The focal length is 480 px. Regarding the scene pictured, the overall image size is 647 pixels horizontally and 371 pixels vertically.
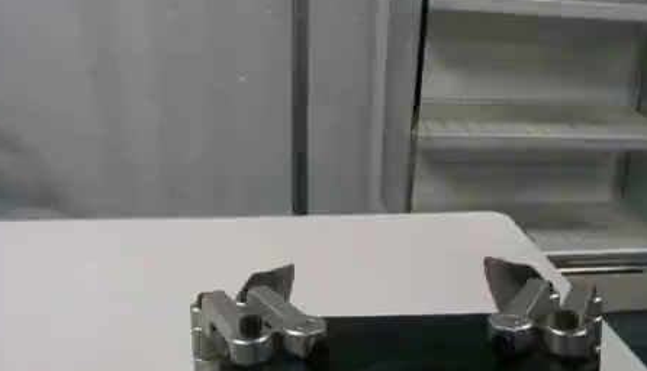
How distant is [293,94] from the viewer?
1859mm

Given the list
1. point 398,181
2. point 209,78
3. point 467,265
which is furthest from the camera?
point 209,78

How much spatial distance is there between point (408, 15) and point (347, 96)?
0.66 metres

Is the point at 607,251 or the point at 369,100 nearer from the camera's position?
the point at 607,251

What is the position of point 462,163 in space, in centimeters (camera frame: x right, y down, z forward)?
(49.7, -8.0, 167.6)

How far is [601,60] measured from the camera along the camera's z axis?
1.60 m

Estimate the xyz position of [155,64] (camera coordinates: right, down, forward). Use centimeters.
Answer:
(-60.0, -43.9, 180.7)

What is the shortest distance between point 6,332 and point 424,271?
41.3 centimetres

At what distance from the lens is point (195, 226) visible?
0.65 meters

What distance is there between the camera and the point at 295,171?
6.436 feet

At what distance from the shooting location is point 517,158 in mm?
1672

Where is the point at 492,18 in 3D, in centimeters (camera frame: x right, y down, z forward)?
(56.9, -56.4, 154.6)

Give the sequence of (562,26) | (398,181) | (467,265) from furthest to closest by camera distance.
(562,26) → (398,181) → (467,265)

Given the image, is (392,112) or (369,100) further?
(369,100)

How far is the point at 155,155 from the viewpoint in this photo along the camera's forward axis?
6.318ft

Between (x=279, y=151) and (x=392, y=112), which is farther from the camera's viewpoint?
(x=279, y=151)

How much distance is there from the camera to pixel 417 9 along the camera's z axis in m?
1.10

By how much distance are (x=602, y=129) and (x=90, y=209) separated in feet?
6.15

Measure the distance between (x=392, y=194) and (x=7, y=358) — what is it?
1110 mm

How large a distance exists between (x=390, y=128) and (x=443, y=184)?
0.36m

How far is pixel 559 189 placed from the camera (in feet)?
5.63

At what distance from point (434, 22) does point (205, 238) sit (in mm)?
1220

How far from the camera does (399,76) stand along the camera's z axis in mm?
1342
